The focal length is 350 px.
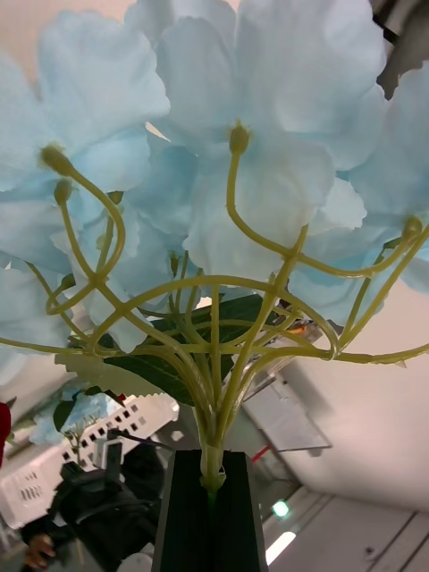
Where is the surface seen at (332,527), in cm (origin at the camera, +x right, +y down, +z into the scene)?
(133.7, 270.8, 388.1)

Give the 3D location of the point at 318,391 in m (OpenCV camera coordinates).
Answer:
(1.103, 1.091, 3.637)

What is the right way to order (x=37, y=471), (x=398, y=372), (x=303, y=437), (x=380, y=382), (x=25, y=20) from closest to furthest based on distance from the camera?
(x=25, y=20) < (x=37, y=471) < (x=398, y=372) < (x=380, y=382) < (x=303, y=437)

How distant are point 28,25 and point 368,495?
474.5 centimetres

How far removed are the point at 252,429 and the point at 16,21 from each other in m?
6.01

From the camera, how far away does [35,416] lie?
0.58 meters

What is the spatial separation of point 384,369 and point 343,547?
215.8 cm

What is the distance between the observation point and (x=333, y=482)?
174.03 inches

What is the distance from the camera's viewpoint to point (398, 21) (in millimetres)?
1481

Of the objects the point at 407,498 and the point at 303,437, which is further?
the point at 303,437

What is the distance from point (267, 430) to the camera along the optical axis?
5152 millimetres

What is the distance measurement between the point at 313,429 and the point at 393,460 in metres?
0.98

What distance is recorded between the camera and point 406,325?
90.13 inches

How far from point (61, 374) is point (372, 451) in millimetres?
3621

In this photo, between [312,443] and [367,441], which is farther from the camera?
[312,443]

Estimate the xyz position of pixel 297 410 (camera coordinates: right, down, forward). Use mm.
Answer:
(979, 1443, 4047)

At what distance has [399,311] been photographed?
7.493 ft

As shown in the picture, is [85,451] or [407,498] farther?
[407,498]

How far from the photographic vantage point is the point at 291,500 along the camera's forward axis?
509.8 cm

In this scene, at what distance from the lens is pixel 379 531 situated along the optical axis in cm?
332.7

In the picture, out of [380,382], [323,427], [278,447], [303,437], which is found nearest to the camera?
[380,382]

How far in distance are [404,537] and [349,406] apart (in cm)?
117.9

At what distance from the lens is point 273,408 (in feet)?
15.07
